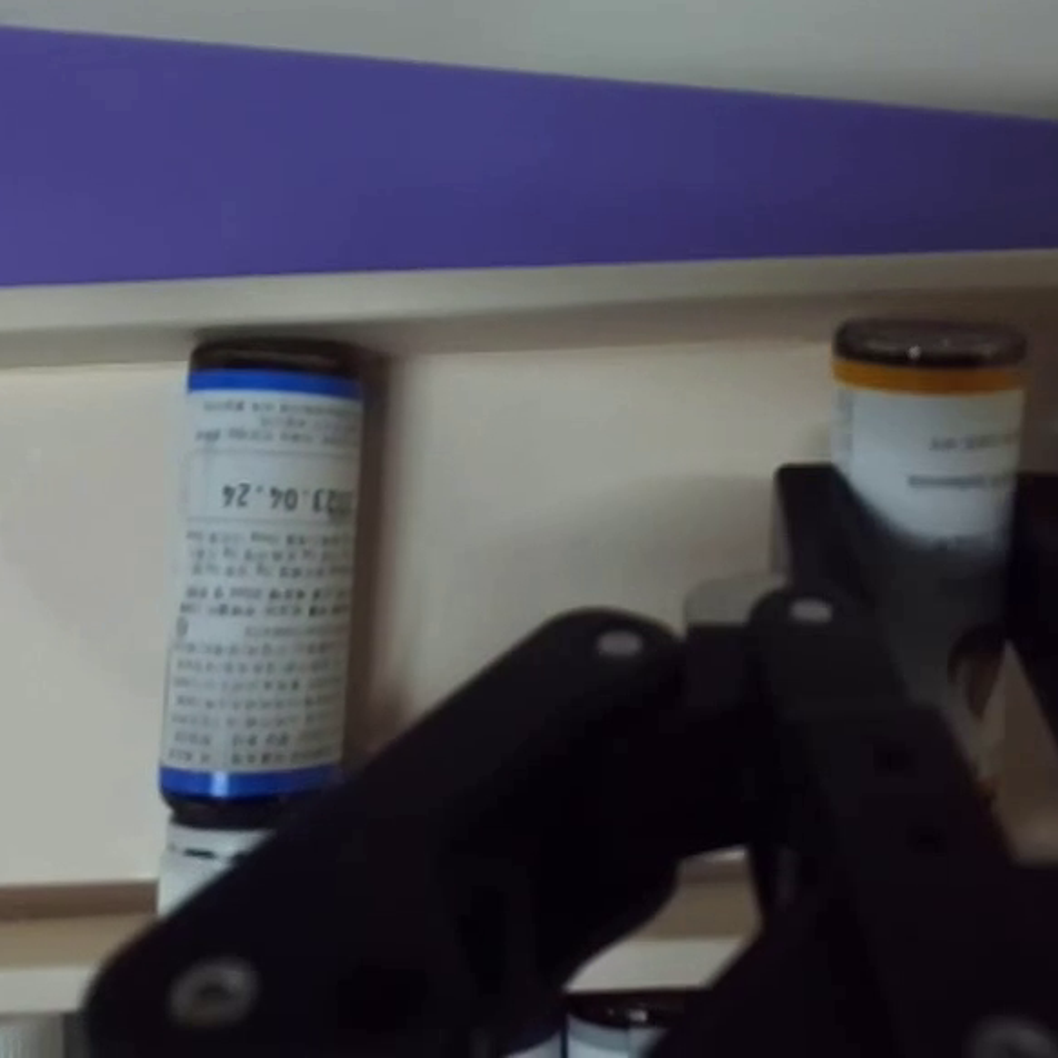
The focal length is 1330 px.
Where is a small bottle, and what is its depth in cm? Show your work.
Pixel: (271, 474)
Edges: (175, 619), (347, 631)
Size in the image = √((347 − 175)² + (631 − 619)²) = 172 px
True size ≈ 2.2 cm
Distance = focal length × true size ÷ size in the image = 1330 × 2.2 ÷ 172 = 17.0 cm
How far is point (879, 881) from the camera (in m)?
0.084
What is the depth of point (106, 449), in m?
0.197
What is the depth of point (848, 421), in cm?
16.1
